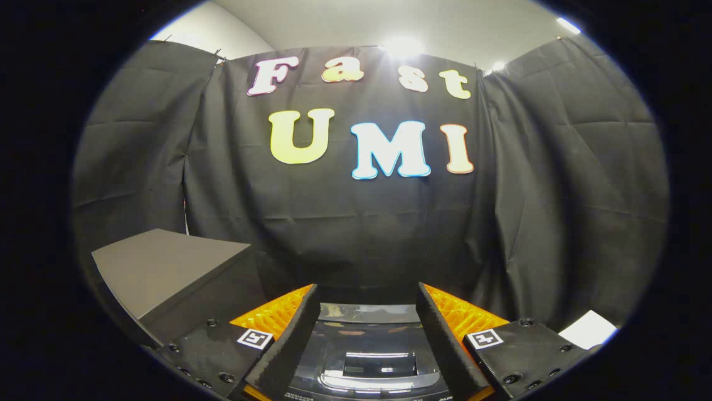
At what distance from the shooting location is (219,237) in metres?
0.873

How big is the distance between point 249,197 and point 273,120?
0.456 metres

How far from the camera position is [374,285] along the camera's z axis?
93.8 centimetres

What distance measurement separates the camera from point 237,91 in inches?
33.37

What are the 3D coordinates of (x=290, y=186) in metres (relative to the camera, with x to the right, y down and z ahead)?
(-0.310, -0.079, 0.931)

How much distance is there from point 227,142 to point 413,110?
3.162 ft

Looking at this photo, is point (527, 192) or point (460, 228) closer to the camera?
point (527, 192)

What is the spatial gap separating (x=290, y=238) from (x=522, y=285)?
1.101 m

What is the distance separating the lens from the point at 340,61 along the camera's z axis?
0.938 m

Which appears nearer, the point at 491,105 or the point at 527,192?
the point at 527,192

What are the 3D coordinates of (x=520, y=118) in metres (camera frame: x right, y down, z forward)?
(0.839, -0.511, 0.727)

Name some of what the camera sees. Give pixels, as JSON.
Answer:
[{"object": "grey desk", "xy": [160, 267]}, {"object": "washing machine", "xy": [371, 365]}]

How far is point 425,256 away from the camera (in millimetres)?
938

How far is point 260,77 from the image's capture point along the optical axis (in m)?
0.880

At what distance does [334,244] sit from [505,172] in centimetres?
92.4

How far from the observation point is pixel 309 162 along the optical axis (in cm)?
94.2

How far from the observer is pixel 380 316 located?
399 mm
